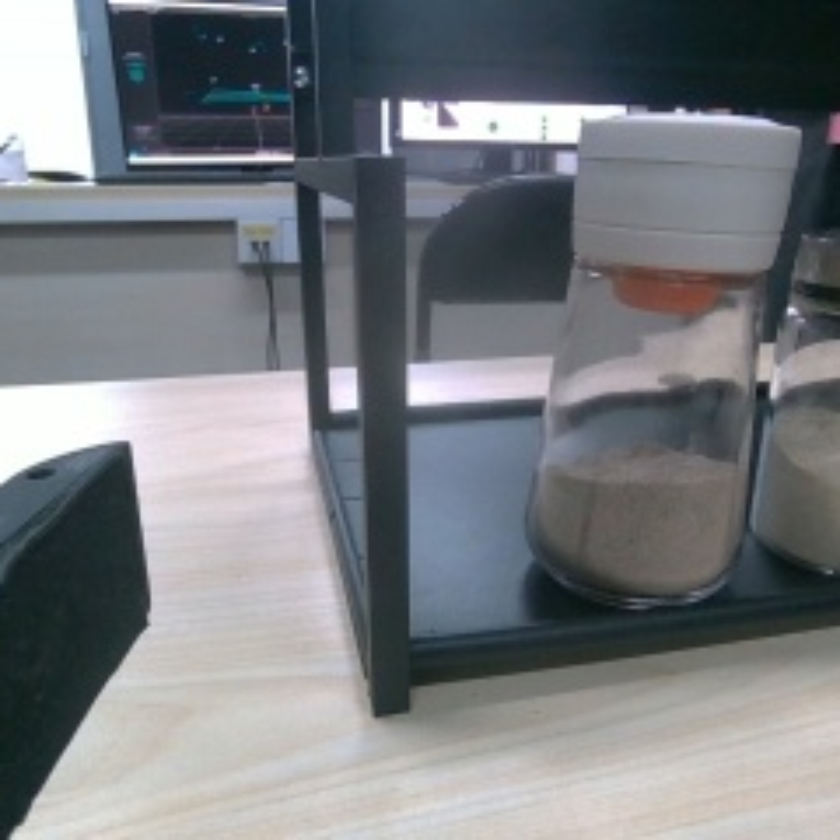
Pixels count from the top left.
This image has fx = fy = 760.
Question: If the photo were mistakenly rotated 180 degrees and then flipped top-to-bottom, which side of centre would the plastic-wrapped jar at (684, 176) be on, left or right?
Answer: Left

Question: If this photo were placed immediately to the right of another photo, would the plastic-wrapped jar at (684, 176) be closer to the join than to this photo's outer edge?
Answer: No

